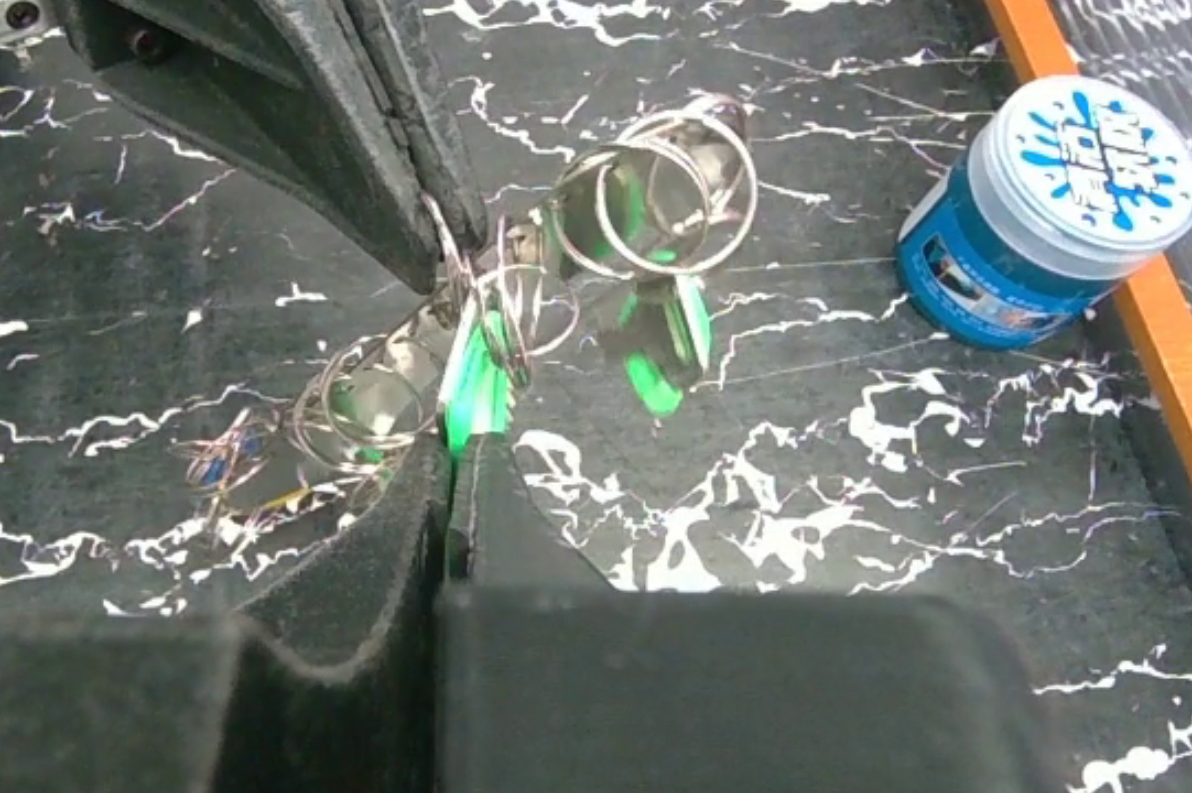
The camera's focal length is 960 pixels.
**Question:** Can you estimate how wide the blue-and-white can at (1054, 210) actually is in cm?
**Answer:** about 6.0 centimeters

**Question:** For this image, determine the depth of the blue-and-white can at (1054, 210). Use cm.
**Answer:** about 27.6 centimeters

